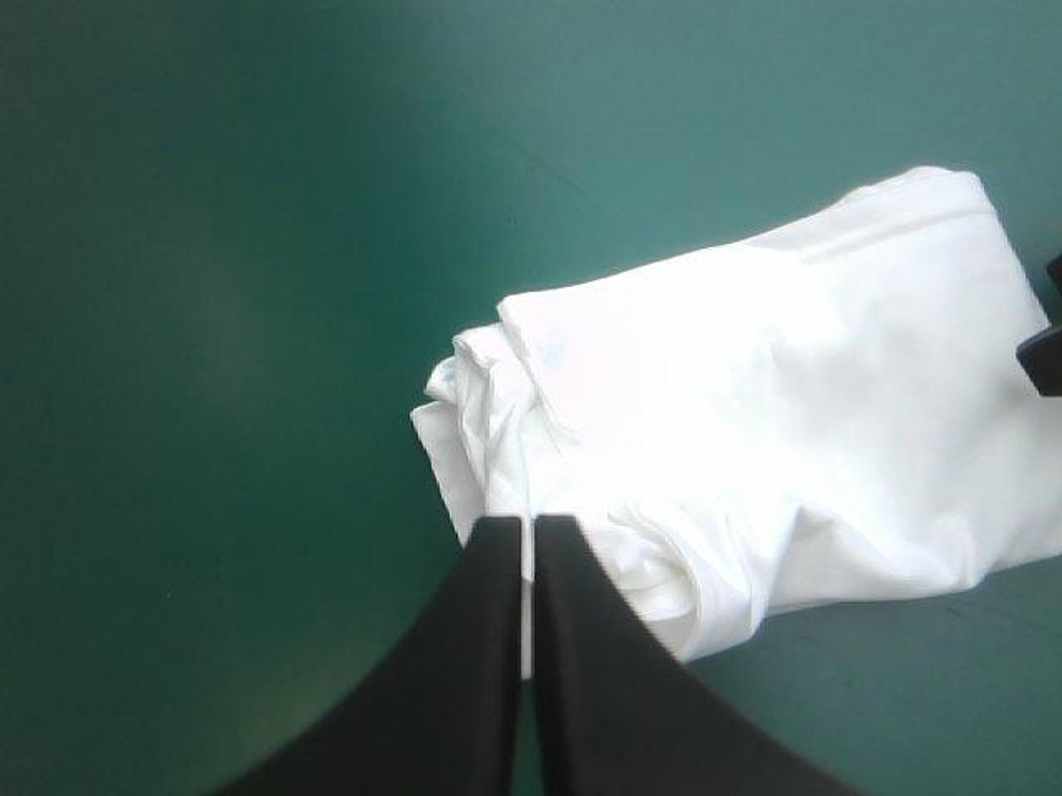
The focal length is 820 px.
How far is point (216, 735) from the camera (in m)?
0.390
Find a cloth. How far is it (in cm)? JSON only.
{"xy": [787, 418], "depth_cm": 35.6}
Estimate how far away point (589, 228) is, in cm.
42.4
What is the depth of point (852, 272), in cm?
36.7
